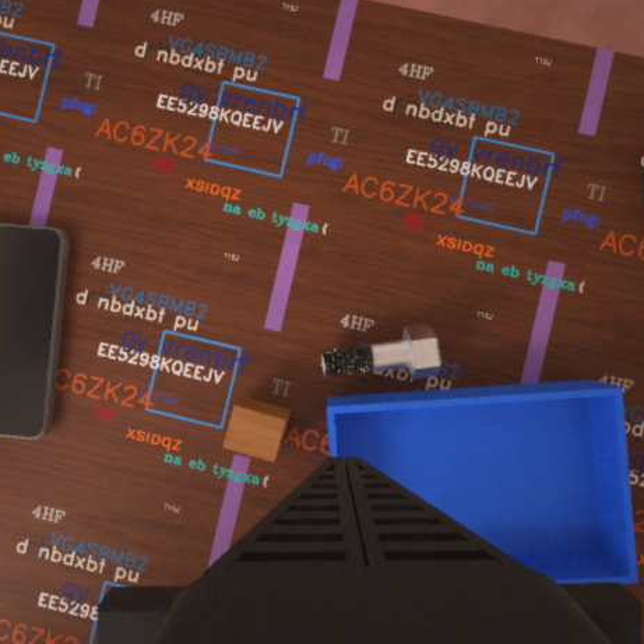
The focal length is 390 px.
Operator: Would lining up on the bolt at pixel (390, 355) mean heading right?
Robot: Yes.
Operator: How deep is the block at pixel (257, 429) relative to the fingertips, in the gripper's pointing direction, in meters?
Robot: 0.117 meters.
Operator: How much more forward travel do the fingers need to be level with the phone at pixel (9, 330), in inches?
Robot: 5.6 inches.
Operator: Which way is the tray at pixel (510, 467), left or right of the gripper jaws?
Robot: Right.
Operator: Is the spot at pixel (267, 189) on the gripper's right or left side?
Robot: Left.
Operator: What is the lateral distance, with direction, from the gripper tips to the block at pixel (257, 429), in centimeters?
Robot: Left by 4.8 centimeters.
